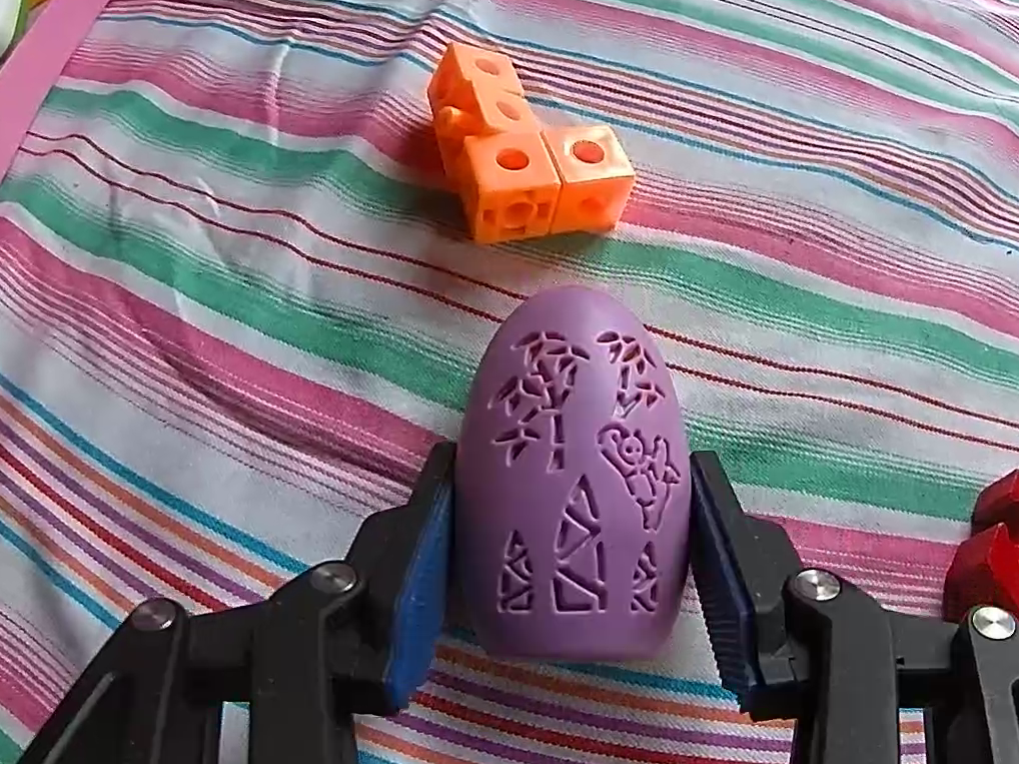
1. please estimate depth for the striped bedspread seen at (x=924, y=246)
It's about 0.170 m away.
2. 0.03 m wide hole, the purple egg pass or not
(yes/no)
no
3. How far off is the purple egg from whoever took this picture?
0.099 m.
